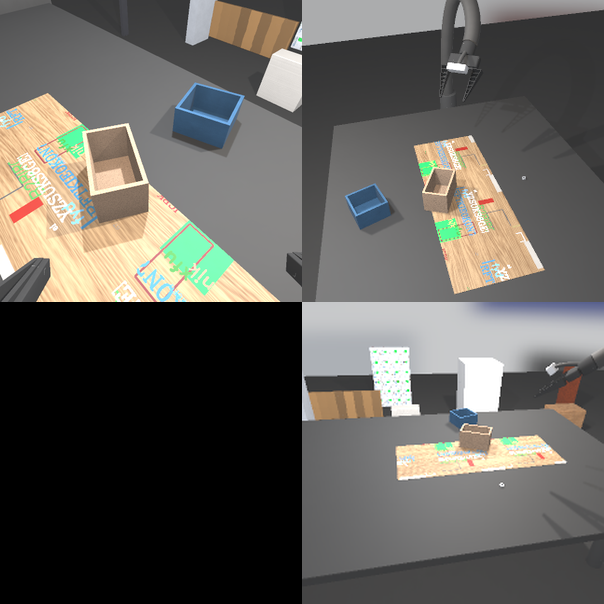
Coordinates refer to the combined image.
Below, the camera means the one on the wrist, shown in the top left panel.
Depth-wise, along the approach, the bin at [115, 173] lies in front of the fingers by 35.5 cm.
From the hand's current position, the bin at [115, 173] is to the left.
